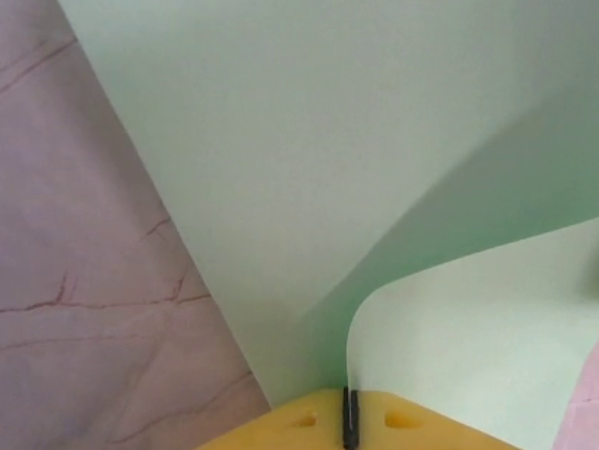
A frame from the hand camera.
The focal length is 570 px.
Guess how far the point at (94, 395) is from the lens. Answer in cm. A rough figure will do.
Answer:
Roughly 8 cm.
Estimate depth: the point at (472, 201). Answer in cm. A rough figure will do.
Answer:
Roughly 10 cm.
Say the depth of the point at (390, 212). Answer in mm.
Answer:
Estimated at 92 mm.
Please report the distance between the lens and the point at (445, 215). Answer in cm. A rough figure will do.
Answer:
10 cm.
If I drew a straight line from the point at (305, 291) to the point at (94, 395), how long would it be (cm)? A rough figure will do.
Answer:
I'd say 3 cm.
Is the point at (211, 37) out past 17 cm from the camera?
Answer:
nope
